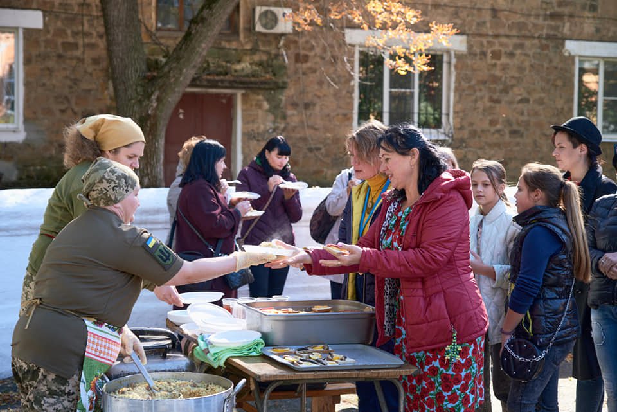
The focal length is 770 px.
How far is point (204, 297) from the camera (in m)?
4.320
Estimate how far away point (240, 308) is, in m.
4.074
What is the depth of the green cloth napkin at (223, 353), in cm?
347.3
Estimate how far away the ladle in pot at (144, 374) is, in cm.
310.7
